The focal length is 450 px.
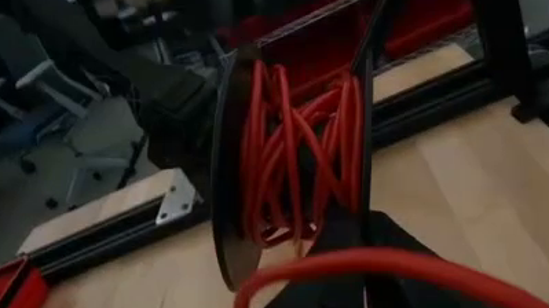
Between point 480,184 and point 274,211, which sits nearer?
point 274,211

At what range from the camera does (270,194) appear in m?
0.12

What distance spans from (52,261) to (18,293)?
8.5 centimetres

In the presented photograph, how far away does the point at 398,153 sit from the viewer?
47.8cm

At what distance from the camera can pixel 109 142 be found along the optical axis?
3.51 meters

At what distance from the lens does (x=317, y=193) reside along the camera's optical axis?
0.381ft

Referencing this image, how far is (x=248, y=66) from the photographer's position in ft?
0.42

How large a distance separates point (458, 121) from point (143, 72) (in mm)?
338

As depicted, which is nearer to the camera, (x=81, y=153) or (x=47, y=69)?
(x=47, y=69)

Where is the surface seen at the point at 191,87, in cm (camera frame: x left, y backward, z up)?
(8.5, -48.4, 7.0)

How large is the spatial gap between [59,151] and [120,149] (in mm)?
1034

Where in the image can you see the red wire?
(491, 297)

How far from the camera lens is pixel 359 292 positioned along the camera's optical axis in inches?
2.60

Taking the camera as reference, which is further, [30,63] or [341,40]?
[30,63]

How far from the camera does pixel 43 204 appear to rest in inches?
126.69

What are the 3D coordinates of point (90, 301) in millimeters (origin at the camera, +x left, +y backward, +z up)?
(209, -537, -170)

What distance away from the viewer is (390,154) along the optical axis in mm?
485

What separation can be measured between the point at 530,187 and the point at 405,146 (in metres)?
0.15
